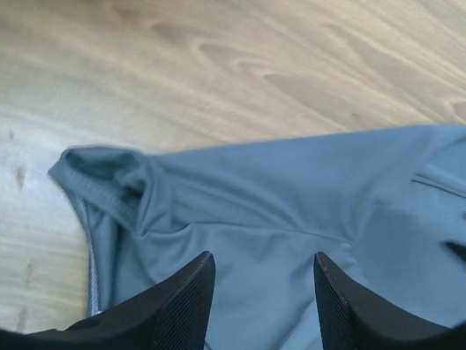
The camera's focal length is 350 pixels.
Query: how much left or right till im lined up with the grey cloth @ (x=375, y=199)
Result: right 105 mm
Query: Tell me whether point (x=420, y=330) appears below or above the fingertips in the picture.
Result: below
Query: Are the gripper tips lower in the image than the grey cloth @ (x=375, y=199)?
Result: yes
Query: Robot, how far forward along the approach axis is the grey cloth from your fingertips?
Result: 153 mm
